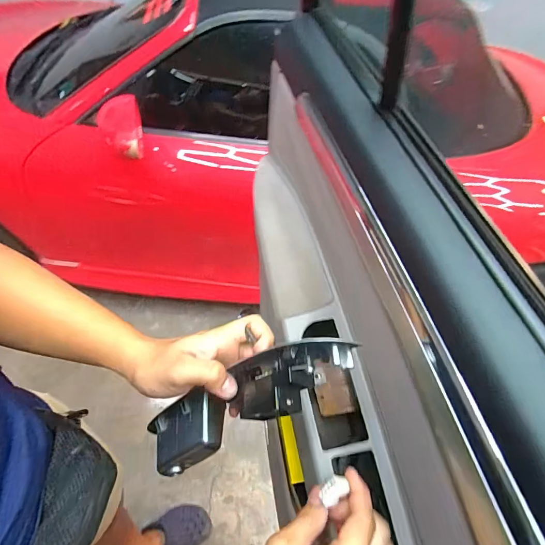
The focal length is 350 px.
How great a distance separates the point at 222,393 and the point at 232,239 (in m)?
1.143

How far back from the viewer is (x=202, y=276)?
149.4 centimetres

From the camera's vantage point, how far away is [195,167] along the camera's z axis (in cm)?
125.2

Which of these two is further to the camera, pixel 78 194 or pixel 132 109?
pixel 78 194

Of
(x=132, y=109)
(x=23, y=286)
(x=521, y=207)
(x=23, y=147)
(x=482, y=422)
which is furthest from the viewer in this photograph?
(x=521, y=207)

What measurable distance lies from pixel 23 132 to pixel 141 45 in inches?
19.61

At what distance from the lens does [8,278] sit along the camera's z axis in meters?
0.361

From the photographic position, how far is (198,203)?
53.05 inches

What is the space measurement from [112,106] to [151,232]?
1.591 feet

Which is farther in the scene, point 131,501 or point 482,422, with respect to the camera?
point 131,501

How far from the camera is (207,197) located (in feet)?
4.351

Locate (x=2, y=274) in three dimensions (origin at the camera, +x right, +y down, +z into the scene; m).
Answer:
(-0.275, 0.002, 0.361)

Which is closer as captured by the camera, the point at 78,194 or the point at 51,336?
the point at 51,336

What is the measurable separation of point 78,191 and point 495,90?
1590 mm

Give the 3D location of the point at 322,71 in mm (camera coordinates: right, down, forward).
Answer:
(63, -251, 441)

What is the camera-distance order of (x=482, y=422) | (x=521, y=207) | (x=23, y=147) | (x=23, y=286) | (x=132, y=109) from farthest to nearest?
1. (x=521, y=207)
2. (x=23, y=147)
3. (x=132, y=109)
4. (x=23, y=286)
5. (x=482, y=422)

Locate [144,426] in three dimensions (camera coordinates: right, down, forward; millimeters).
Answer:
(-445, 535, 1231)

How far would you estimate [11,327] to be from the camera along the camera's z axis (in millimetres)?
369

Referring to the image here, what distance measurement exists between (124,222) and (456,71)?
1385 mm

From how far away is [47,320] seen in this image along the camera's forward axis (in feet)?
1.183

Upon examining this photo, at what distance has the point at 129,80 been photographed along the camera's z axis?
3.537 ft

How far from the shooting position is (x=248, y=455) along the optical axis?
126.9 cm

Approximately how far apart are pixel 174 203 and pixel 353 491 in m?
1.226
